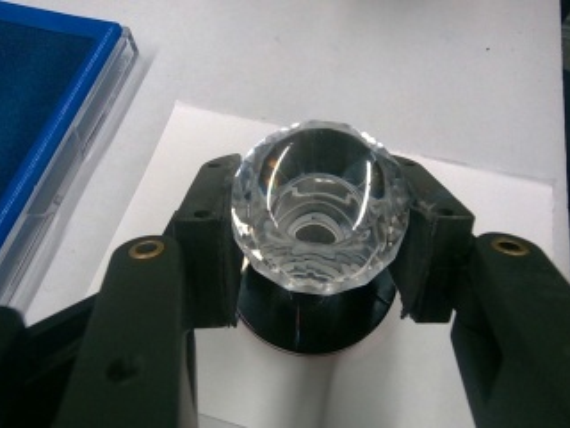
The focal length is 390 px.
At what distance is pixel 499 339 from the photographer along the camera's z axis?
2.50 inches

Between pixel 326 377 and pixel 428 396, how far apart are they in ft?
0.102

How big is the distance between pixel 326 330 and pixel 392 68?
0.118 metres

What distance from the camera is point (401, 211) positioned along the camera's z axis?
0.090 meters

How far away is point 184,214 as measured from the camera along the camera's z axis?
0.082 m

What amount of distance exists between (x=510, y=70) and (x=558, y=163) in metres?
0.047

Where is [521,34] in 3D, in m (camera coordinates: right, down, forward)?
(0.108, -0.082, 0.174)

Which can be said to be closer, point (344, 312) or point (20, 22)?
point (344, 312)

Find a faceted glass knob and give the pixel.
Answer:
(317, 209)

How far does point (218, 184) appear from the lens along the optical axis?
96 mm

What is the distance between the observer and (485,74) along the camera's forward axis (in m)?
0.165

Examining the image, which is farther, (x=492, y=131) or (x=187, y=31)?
(x=187, y=31)

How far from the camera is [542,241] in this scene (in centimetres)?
13.6

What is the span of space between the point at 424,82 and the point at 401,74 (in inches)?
0.41

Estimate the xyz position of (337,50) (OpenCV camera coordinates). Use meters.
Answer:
(0.023, -0.072, 0.171)

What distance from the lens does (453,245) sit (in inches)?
3.20

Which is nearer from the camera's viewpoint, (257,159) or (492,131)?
(257,159)

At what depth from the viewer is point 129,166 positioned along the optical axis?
148mm
